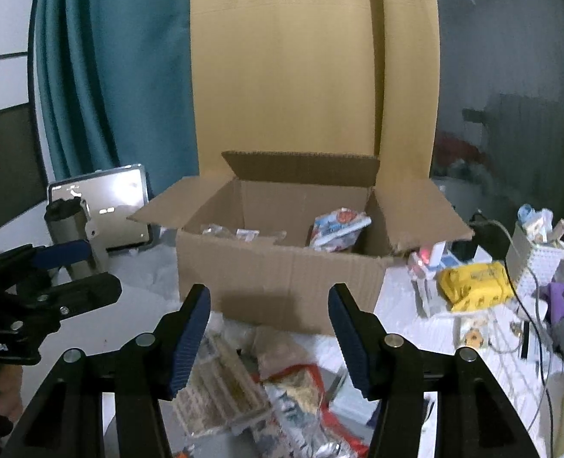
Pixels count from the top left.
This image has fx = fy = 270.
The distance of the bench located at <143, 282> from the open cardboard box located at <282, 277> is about 10.2 in.
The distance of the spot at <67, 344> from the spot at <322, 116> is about 21.3 in.
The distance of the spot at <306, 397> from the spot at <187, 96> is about 20.6 in.
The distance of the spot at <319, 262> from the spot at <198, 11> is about 17.2 in.
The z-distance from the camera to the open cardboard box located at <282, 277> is 11.6 in.
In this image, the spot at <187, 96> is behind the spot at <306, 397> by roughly 9.0 in.
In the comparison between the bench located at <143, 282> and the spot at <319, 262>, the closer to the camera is the spot at <319, 262>.
